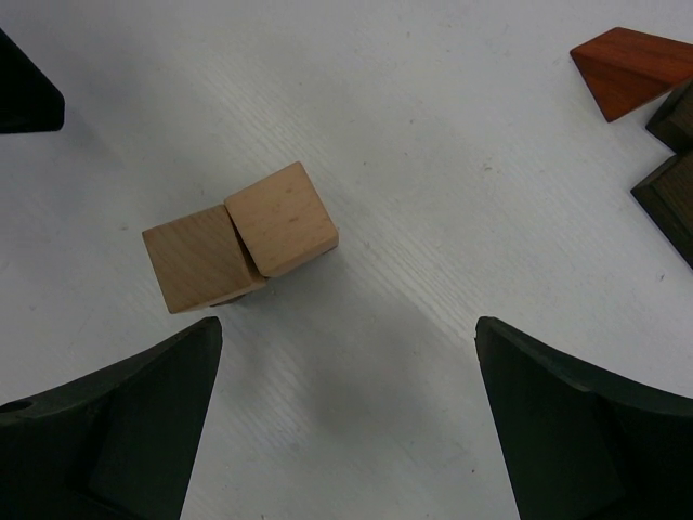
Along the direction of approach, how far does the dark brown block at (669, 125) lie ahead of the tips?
97 mm.

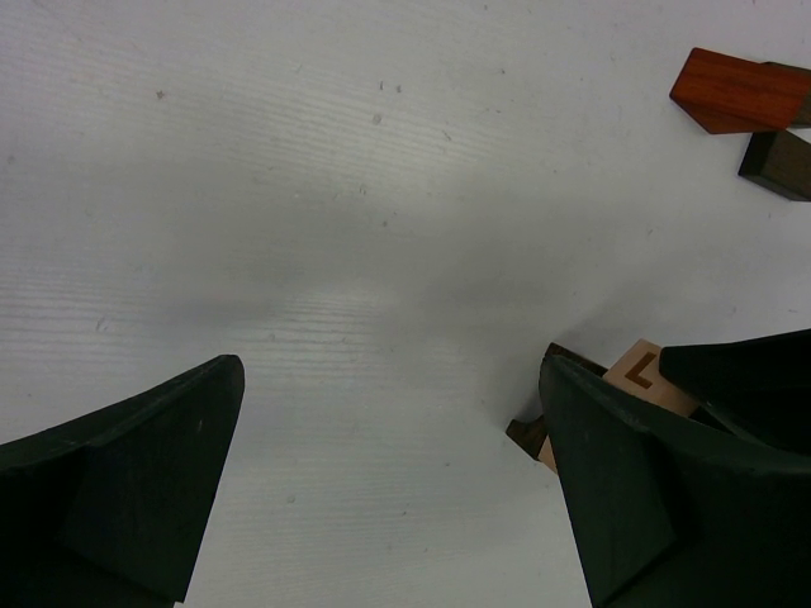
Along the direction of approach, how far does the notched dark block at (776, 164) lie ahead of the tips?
177 mm.

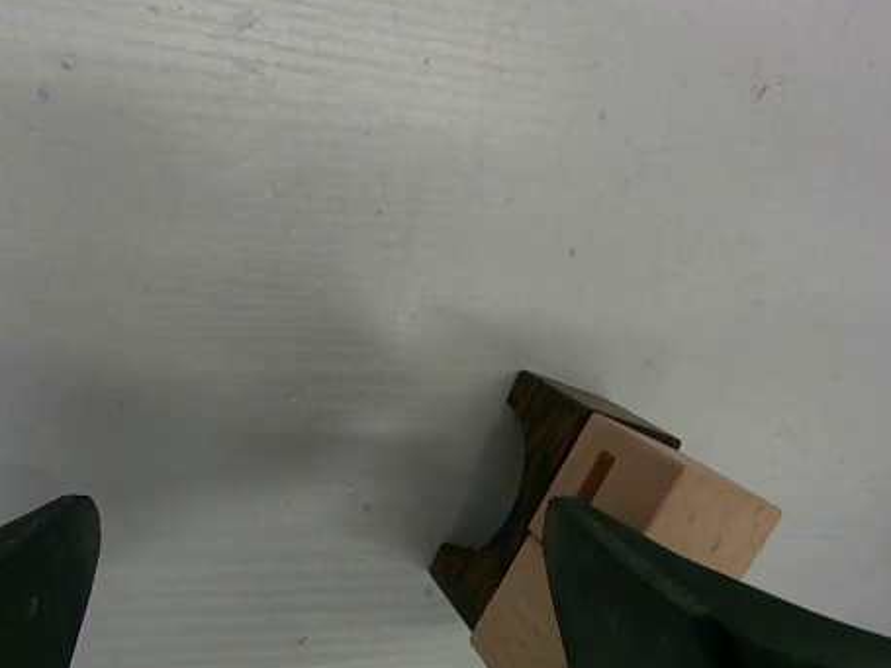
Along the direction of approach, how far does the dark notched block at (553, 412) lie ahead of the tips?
37 mm.

